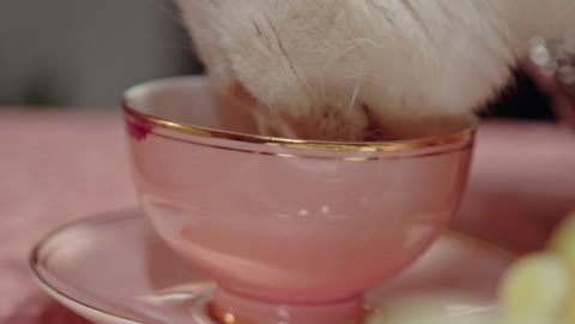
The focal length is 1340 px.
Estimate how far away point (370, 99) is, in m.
0.398
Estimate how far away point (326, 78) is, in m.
0.389
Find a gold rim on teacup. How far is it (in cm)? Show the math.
Location: (292, 143)
Endpoints: (125, 112), (470, 141)
Span in pixels = √((470 - 125)² + (141 - 112)²) = 346 px
Physical span ≈ 10.6 cm
Depth = focal length · physical span / span in pixels = 1340 · 10.6 / 346 = 41.1 cm
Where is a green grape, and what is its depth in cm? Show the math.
Location: (534, 288)
Endpoints: (504, 315), (563, 263)
Span in pixels = √((563 - 504)² + (315 - 263)²) = 79 px
Physical span ≈ 1.5 cm
Depth = focal length · physical span / span in pixels = 1340 · 1.5 / 79 = 25.4 cm
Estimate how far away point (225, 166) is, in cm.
39.9
